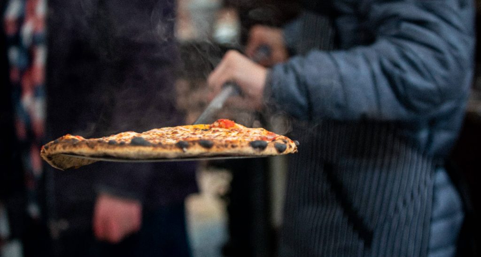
- Estimate the actual length of the pizza. (in cm) No need to be exact. Write numbers in words.
- thirty-one centimetres
